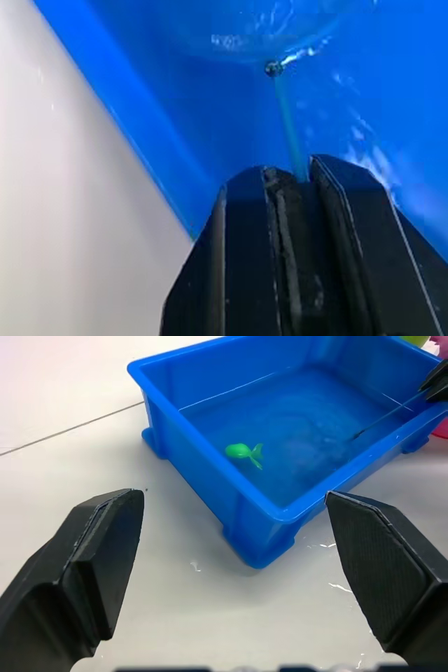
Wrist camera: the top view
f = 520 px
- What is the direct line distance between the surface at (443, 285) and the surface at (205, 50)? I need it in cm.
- Approximately 10.2 cm.
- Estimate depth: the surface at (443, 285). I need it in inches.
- Approximately 2.3 in.
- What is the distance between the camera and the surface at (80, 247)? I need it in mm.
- Approximately 142 mm.
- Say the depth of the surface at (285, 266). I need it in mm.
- Approximately 64 mm.
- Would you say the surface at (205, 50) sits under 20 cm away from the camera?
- Yes.
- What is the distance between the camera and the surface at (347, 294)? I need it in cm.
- Approximately 6.1 cm.
